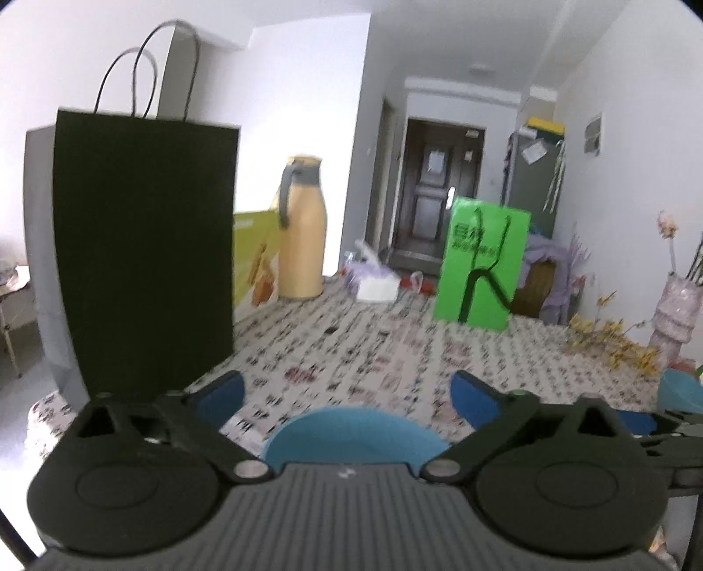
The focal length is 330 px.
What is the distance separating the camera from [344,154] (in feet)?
9.30

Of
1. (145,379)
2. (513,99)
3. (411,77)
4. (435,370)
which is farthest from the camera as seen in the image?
(411,77)

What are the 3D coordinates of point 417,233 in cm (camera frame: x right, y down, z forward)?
(108.3, -94.3, 506.1)

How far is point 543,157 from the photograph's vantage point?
263.0 cm

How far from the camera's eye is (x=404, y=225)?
5091 mm

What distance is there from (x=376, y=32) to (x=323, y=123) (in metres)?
1.21

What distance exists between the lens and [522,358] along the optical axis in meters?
0.59

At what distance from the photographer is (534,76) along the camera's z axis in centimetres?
268.6

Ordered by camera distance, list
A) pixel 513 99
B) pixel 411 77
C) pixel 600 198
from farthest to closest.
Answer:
pixel 411 77, pixel 513 99, pixel 600 198

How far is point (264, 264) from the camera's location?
638 millimetres

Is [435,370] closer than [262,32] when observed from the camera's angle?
Yes

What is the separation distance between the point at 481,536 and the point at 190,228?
39.2cm

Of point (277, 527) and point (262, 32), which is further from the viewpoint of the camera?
point (262, 32)

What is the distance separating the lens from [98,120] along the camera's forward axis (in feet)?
0.64

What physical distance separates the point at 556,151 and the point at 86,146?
3.52 meters

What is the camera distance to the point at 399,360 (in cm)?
54.0

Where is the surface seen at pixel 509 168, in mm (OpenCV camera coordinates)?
(1629, -1260, 2867)

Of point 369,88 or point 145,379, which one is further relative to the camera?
point 369,88

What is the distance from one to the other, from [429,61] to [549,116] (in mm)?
1640

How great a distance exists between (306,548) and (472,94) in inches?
201.93

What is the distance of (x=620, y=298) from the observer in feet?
4.47

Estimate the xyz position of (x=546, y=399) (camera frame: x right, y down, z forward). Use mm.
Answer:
(327, 176, 452)

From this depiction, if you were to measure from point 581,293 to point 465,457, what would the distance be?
8.067 feet
